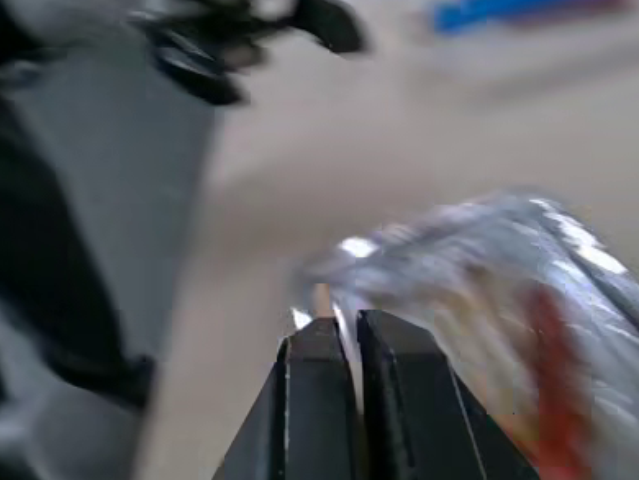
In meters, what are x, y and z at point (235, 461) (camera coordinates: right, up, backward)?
(-0.009, -0.023, -0.065)

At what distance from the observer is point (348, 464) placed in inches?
2.41

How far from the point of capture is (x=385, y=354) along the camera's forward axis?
76 mm

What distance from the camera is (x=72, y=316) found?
948 mm

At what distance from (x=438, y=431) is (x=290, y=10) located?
0.359 metres

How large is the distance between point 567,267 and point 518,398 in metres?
0.075

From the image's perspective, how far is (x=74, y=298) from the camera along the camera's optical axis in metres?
0.946

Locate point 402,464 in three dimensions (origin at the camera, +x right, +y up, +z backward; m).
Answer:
(0.008, -0.022, -0.063)

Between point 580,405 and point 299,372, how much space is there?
0.206 meters

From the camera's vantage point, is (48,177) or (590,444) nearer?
(590,444)

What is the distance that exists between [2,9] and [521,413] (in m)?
0.391

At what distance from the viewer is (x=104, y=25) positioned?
415 mm

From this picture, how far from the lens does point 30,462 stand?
452 mm

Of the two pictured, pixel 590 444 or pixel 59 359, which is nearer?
pixel 590 444

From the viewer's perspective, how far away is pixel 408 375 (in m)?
0.072

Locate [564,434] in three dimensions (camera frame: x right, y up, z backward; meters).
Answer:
(0.092, -0.073, -0.236)

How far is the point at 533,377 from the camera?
0.260 meters

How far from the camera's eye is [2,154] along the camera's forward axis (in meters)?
0.896

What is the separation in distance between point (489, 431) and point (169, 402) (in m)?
0.266
